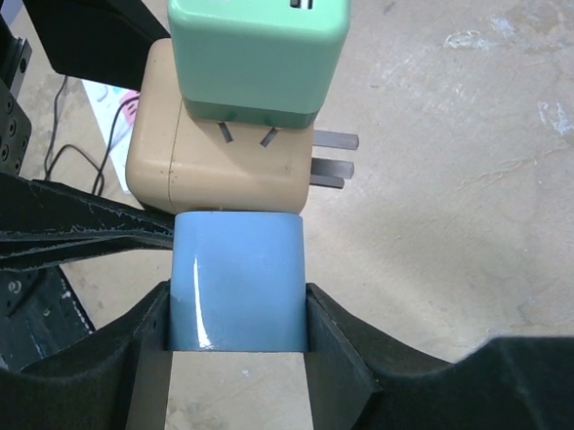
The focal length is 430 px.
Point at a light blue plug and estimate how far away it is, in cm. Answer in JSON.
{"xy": [237, 274], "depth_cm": 12.5}
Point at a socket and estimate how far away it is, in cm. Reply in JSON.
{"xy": [214, 171], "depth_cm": 12.7}
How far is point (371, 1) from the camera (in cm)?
32.1
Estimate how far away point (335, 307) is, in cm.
10.7
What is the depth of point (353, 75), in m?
0.317
